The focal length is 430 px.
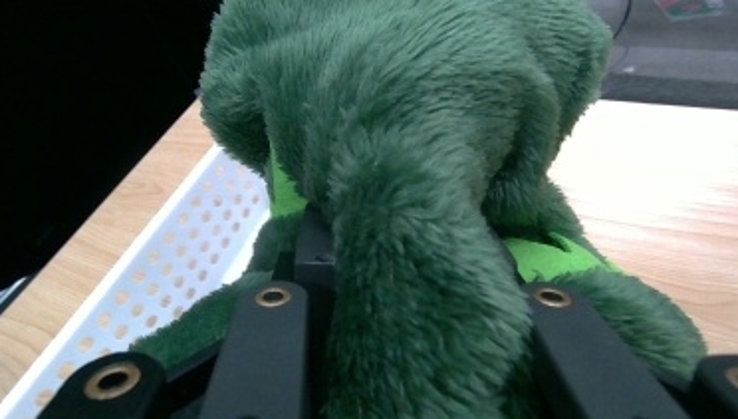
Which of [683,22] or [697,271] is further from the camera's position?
[683,22]

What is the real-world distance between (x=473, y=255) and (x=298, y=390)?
3.3 centimetres

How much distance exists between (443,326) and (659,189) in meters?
0.323

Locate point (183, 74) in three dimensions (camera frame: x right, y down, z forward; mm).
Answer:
(-553, -402, 1256)

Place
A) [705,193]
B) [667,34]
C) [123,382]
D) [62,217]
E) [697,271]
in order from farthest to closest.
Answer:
1. [667,34]
2. [62,217]
3. [705,193]
4. [697,271]
5. [123,382]

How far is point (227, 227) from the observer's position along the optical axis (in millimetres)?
317

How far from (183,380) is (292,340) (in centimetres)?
1.8

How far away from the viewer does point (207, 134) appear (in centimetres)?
44.3

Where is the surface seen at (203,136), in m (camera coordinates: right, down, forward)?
(-0.173, -0.077, 0.442)

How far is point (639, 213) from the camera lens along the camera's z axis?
30.9 cm

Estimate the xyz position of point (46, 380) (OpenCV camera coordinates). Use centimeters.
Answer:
(-16.1, 8.5, 20.8)

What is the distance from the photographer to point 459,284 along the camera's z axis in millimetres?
66

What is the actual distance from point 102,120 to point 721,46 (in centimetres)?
184.9

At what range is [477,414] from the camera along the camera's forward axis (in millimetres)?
63

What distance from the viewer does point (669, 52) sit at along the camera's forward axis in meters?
1.423

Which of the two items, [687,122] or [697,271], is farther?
[687,122]

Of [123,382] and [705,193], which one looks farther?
[705,193]

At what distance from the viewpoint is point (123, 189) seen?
0.407m

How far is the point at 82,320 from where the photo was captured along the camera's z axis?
221mm

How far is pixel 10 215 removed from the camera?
916 millimetres

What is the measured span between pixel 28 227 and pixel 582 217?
1136 millimetres

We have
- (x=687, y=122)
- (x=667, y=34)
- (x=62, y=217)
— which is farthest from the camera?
(x=667, y=34)
